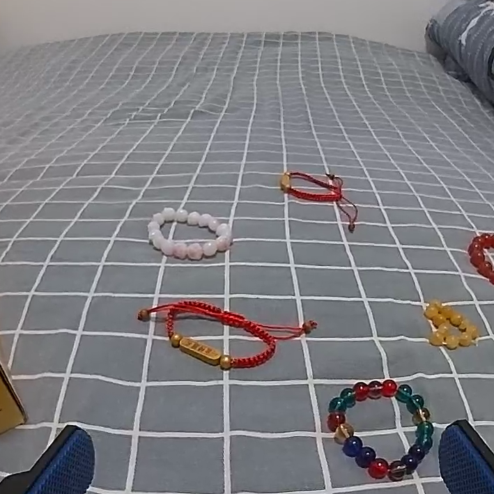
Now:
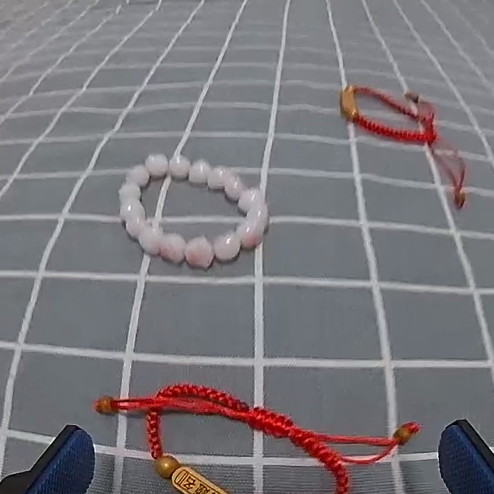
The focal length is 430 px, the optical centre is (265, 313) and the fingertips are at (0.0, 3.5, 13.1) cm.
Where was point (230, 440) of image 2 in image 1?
[211, 329]
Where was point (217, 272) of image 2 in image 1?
[204, 261]
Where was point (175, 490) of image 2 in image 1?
[180, 348]
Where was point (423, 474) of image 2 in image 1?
[320, 344]
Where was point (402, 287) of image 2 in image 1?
[309, 266]
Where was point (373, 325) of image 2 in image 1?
[290, 282]
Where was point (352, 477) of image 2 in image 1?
[278, 344]
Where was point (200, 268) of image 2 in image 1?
[195, 260]
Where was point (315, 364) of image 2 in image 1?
[257, 296]
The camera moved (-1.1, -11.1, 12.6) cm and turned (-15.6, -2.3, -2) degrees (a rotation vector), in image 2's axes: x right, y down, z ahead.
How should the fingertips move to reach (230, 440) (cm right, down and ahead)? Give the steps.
In image 1: (211, 329)
Lens distortion: small
Without the rotation = (211, 329) rotated by (15.6, 2.3, 2) degrees = (229, 209)
Parallax in y = 209 - 440 = -231 px
Pixels from centre = 209 - 313 = -104 px
Depth = (focal length * move down - pixels from centre * move ahead) / parallax = (430 * (-11.1) - (-104) * 12.6) / (-231) = (-4773 - (-1310.4)) / (-231) = -3462.6 / (-231) = 15.0 cm
Right of the camera: about -1.3 cm
Down from the camera: about 4.6 cm
Offset = (right, down, depth) - fingertips = (-1.3, 4.6, 15.0) - (0.0, 3.5, 13.1) = (-1.3, 1.1, 1.9) cm
Is that point where the fingertips would close? no
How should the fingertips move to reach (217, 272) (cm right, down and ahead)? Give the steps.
In image 1: (204, 261)
Lens distortion: small
Without the rotation = (204, 261) rotated by (15.6, 2.3, 2) degrees = (222, 134)
Parallax in y = 134 - 272 = -138 px
Pixels from centre = 134 - 313 = -179 px
Depth = (focal length * move down - pixels from centre * move ahead) / parallax = (430 * (-11.1) - (-179) * 12.6) / (-138) = (-4773 - (-2255.4)) / (-138) = -2517.6 / (-138) = 18.2 cm
Right of the camera = (x - centre x) * depth / focal length = (217 - 265) * 18.2 / 430 = -2.0 cm
Down from the camera = (y - centre y) * depth / focal length = (272 - 313) * 18.2 / 430 = -1.7 cm
Offset = (right, down, depth) - fingertips = (-2.0, -1.7, 18.2) - (0.0, 3.5, 13.1) = (-2.0, -5.2, 5.1) cm
Is that point where the fingertips would close? no
